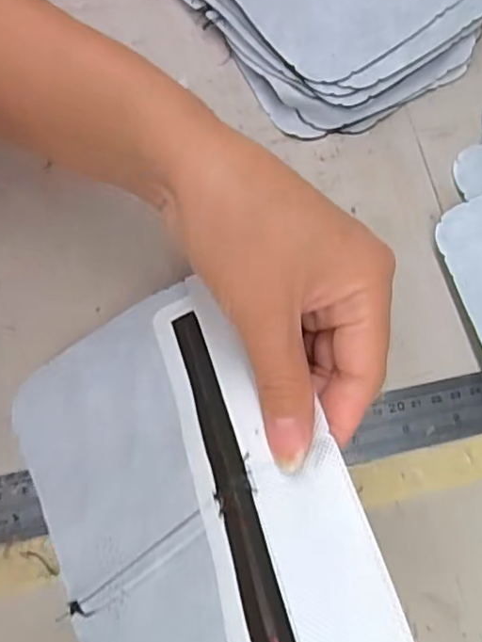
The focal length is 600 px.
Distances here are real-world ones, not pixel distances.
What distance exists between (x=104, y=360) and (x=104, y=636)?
111 mm

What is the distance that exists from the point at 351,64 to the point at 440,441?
206 millimetres

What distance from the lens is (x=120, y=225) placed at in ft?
1.03

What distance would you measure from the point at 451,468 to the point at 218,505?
4.79 inches

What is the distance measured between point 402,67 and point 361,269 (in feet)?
0.59

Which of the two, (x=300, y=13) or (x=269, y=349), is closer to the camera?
(x=269, y=349)

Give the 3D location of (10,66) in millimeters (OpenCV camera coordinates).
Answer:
(-90, -102, 240)

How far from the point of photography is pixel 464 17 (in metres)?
0.33

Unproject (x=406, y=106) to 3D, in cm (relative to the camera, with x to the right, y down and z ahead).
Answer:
(9.6, -12.4, 33.2)

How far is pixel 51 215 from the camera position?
31.7 cm

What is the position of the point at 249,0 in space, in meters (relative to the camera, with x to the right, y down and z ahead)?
(0.005, -0.179, 0.323)

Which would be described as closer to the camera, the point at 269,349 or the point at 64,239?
the point at 269,349

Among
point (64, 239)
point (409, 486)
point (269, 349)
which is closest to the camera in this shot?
point (269, 349)

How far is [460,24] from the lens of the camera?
13.01 inches

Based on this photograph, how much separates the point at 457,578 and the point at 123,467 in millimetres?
155

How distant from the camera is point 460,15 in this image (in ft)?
1.08

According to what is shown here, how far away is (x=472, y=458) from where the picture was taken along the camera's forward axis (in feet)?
0.92

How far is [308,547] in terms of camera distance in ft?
0.65

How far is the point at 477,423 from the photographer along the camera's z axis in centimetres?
28.5

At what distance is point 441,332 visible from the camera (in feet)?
0.97

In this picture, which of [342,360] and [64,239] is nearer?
[342,360]

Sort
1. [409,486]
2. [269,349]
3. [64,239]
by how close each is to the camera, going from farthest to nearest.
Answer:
[64,239], [409,486], [269,349]
